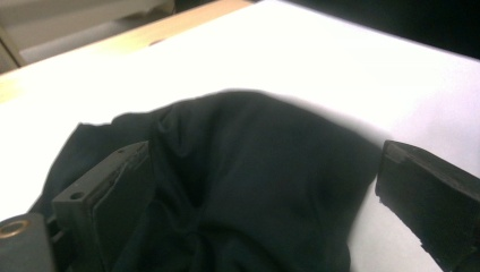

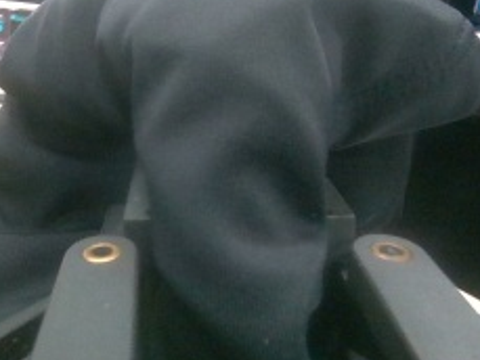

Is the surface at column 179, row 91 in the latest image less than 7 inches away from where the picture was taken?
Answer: yes
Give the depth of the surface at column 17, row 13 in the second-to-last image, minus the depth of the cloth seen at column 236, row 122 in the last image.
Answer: 37.8 inches
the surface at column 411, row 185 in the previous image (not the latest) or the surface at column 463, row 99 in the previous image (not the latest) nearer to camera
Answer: the surface at column 411, row 185 in the previous image (not the latest)
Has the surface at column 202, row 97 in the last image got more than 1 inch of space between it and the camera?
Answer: yes
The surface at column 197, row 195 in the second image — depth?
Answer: about 2.8 inches
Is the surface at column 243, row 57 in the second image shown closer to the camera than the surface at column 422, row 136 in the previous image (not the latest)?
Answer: yes
